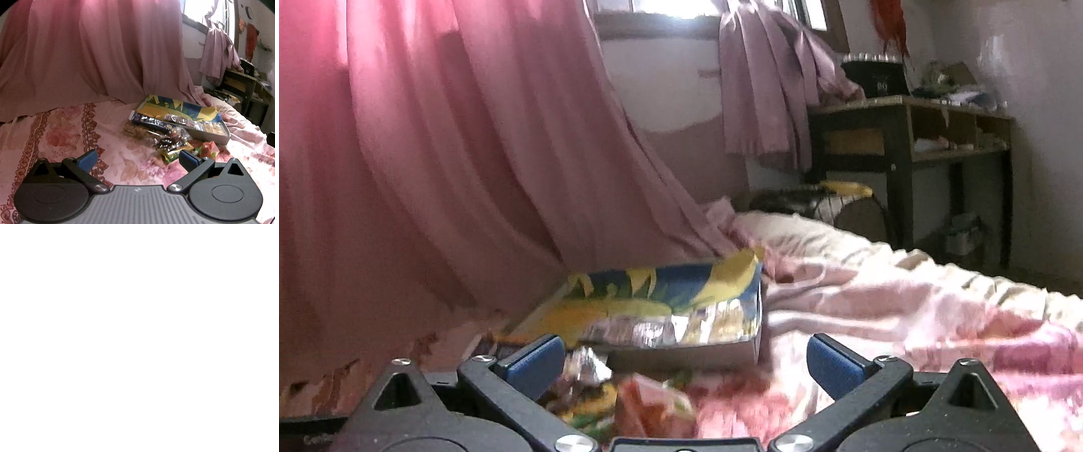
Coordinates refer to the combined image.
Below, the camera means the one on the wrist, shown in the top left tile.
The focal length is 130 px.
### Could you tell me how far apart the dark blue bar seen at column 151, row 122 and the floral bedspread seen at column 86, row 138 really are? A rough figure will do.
18 centimeters

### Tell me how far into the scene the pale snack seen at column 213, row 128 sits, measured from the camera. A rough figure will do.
40 centimeters

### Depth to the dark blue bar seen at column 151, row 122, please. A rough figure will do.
35 centimeters

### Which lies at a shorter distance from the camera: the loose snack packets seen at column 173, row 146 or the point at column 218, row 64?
the loose snack packets seen at column 173, row 146

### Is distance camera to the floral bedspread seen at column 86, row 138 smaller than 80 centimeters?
yes

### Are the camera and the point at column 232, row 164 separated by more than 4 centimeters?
yes

